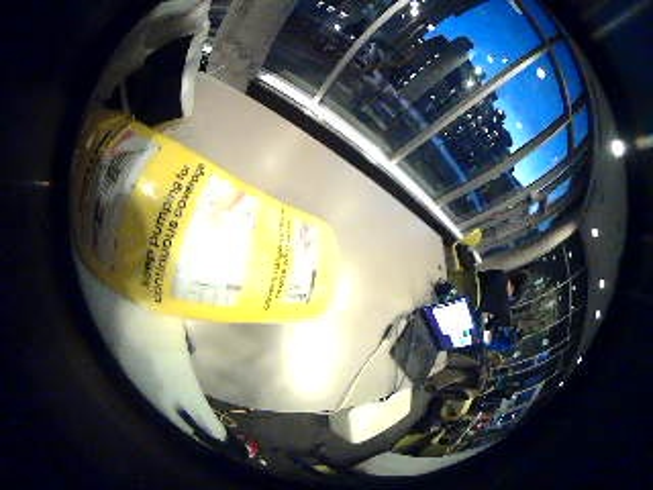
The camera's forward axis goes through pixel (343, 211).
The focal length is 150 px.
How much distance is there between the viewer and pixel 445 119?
4.752 feet

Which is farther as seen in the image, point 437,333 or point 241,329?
point 437,333

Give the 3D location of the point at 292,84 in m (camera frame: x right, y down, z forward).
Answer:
(-0.677, -1.499, 1.518)

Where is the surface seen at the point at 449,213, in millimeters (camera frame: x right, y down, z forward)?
(2079, 155, 2745)

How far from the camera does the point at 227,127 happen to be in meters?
0.409

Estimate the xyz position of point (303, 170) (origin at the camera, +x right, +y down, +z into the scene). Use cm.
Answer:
(-16.5, -13.1, 55.1)

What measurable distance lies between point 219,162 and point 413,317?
910 mm

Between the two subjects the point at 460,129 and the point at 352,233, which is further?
the point at 460,129

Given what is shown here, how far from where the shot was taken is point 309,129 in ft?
5.851

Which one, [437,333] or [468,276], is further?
[468,276]

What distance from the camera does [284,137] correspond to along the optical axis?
1.839 ft

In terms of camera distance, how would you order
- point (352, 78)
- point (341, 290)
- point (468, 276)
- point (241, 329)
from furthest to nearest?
1. point (352, 78)
2. point (468, 276)
3. point (341, 290)
4. point (241, 329)

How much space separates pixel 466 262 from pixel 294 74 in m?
3.198

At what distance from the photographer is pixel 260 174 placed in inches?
17.08

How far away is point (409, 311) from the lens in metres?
0.549

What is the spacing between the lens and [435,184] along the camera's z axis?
2363mm

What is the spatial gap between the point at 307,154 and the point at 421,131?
1792 mm

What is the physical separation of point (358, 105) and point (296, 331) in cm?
209.9

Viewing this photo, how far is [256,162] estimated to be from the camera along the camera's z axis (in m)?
0.440

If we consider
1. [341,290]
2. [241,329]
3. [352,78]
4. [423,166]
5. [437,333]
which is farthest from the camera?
[423,166]

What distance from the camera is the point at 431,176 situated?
7.421ft

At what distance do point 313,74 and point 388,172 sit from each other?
60.73 inches

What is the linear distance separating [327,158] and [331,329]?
0.643m
